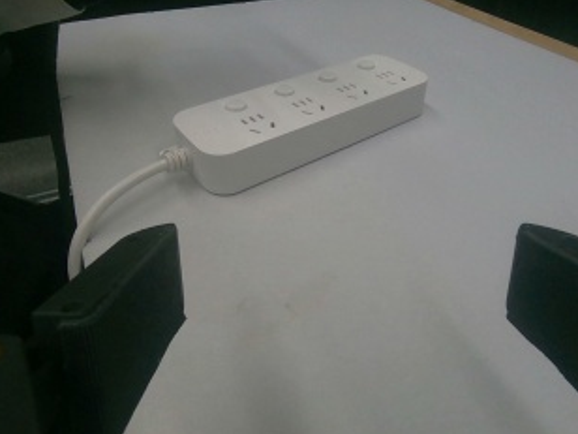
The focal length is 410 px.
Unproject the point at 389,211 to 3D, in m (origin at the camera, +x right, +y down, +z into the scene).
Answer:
(0.062, -0.003, 0.249)

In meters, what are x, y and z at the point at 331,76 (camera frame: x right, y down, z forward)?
(0.034, -0.112, 0.323)

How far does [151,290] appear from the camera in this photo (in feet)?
0.261

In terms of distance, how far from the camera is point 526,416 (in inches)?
6.24

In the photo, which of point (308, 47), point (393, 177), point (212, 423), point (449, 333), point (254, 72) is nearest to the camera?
point (212, 423)

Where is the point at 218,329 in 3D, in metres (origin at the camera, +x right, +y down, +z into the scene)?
(-0.032, 0.051, 0.187)

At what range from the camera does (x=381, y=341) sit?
18.3 cm

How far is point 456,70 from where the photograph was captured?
409 mm

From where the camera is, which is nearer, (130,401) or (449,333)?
(130,401)

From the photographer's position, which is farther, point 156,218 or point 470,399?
point 156,218

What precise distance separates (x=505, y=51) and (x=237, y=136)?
1.196 ft

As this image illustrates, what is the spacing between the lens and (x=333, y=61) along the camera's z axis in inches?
16.47

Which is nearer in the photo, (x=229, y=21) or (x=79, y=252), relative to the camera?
(x=79, y=252)

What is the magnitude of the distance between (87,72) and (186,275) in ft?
0.920

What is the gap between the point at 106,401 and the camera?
0.065 meters

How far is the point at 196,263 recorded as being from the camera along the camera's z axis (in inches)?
8.52

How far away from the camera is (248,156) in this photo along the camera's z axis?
249 millimetres

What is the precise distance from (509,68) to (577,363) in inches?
16.61

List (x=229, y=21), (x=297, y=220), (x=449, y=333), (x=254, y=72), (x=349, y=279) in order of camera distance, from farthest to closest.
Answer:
(x=229, y=21) > (x=254, y=72) > (x=297, y=220) > (x=349, y=279) > (x=449, y=333)

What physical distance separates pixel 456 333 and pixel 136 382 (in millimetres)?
156

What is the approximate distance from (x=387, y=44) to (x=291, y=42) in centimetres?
10.8

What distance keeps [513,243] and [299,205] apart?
0.413 ft

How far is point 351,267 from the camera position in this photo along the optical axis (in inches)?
8.45
